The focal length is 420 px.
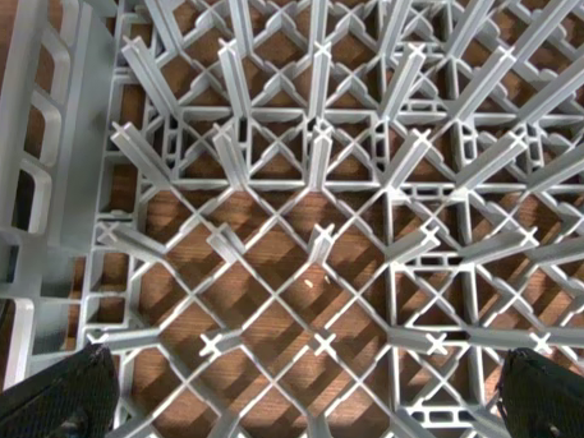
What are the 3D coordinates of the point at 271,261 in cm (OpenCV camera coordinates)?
(-1.4, 3.0, 29.6)

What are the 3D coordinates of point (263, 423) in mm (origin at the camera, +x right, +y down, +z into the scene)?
(-18, 133, 271)

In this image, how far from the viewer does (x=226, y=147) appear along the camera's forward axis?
0.27 meters

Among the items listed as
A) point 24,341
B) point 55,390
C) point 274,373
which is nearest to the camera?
point 55,390

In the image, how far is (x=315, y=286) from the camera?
11.47 inches

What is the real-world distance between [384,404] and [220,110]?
23.5 centimetres

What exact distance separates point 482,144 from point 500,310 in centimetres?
12.4

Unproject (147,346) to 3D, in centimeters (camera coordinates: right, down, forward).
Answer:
(-9.4, 8.4, 27.6)

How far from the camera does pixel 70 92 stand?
0.27 meters

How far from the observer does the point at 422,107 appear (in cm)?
31.7

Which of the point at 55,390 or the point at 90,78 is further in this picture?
the point at 90,78

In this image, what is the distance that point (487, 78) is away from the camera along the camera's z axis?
258 mm

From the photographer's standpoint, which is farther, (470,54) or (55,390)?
(470,54)

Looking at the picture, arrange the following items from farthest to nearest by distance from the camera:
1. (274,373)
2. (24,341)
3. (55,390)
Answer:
(274,373) > (24,341) > (55,390)

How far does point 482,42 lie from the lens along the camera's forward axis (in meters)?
0.33

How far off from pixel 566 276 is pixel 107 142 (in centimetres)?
34.5

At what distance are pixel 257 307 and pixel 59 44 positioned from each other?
0.21 metres

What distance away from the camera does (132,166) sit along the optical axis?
31.3cm

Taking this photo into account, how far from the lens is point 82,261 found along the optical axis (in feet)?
0.95

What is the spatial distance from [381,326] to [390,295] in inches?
0.85

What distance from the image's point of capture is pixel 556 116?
0.31m

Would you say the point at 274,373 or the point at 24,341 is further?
the point at 274,373
